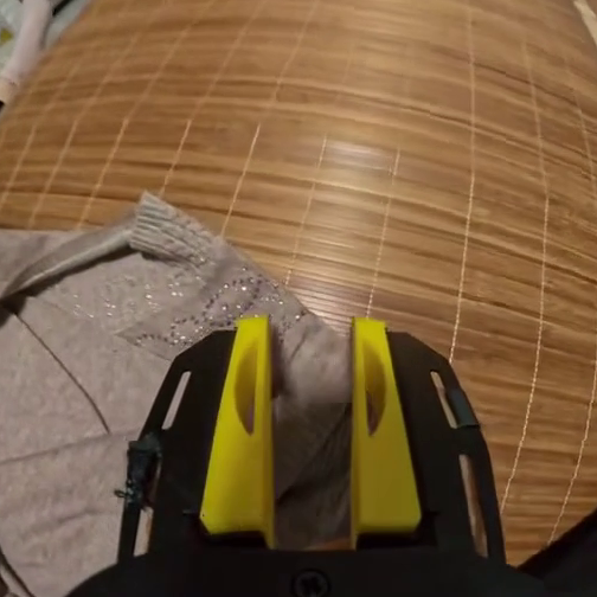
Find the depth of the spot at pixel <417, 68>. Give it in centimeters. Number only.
24.2
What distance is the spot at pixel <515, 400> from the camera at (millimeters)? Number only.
179
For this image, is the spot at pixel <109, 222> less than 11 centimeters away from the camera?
no
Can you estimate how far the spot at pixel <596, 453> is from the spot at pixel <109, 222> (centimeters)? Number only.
40.1
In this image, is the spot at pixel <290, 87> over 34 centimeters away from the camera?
no
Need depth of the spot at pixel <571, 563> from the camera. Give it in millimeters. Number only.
142
